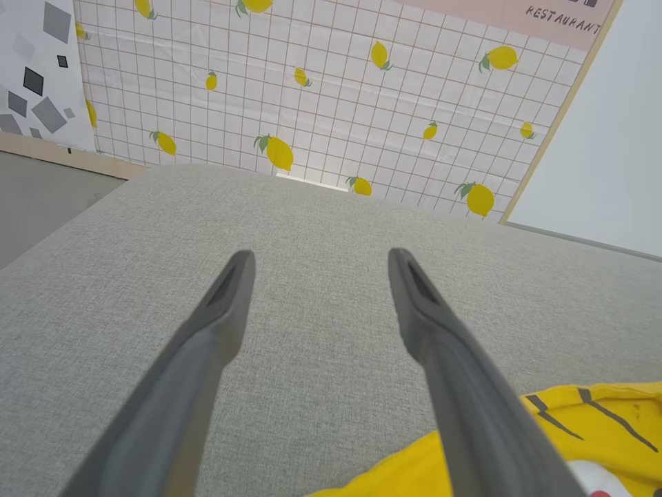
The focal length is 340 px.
**Question:** Which is the closer of the two, the white board at 661,137 or the lemon-print wall panel at 281,83? Tell me briefly.
**Answer:** Going with the lemon-print wall panel.

**Question:** Please report the distance between the lens and the garment at 626,442. I need it in m. Tell me briefly.
**Answer:** That's 0.220 m.

**Question:** Looking at this photo, is pixel 617,442 or pixel 13,369 farther from where the picture was taken? Tell me briefly.
**Answer:** Pixel 617,442 is further.

